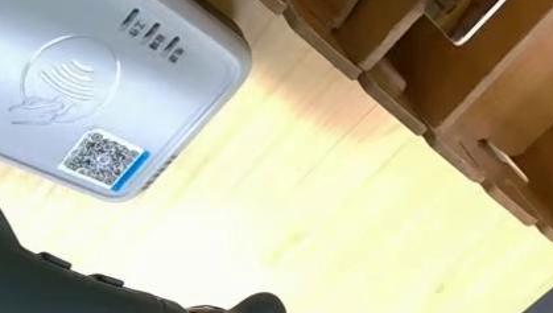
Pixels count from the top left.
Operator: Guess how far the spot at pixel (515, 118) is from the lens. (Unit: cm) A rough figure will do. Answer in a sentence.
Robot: The depth at the spot at pixel (515, 118) is 22 centimeters.
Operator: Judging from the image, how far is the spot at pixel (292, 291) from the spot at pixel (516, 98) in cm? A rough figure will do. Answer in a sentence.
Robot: Taking depth into account, the spot at pixel (292, 291) and the spot at pixel (516, 98) are 22 centimeters apart.
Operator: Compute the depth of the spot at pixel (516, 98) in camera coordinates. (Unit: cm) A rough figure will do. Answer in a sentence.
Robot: Looking through the camera, the spot at pixel (516, 98) is about 21 centimeters away.
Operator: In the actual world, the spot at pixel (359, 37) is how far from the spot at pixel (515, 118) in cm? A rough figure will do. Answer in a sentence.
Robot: The spot at pixel (359, 37) and the spot at pixel (515, 118) are 9 centimeters apart.
